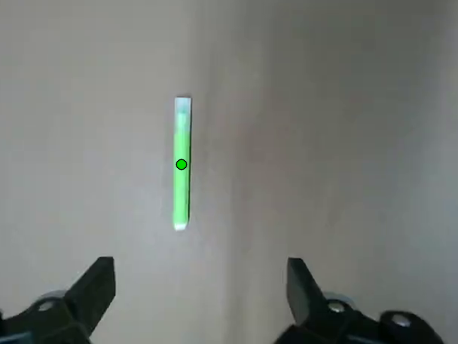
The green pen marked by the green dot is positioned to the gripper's left.
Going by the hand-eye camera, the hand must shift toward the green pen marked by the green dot up.
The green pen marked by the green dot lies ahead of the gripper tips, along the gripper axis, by 6 inches.
